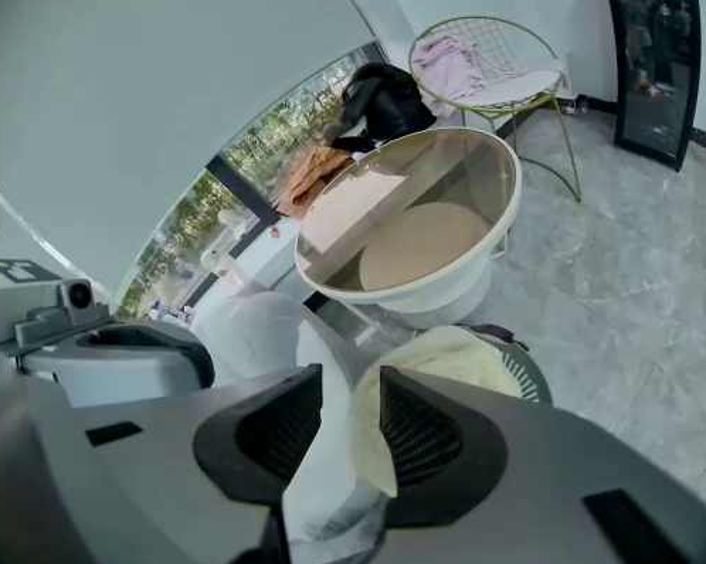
pixel (267, 133) depth (from camera): 87.9 centimetres
pixel (270, 121) compared to pixel (297, 74), nearer: pixel (297, 74)
line length pixel (270, 121) to pixel (203, 105): 39.3 centimetres
distance camera to pixel (515, 238): 68.4 centimetres
pixel (264, 190) z-depth: 93.8 centimetres
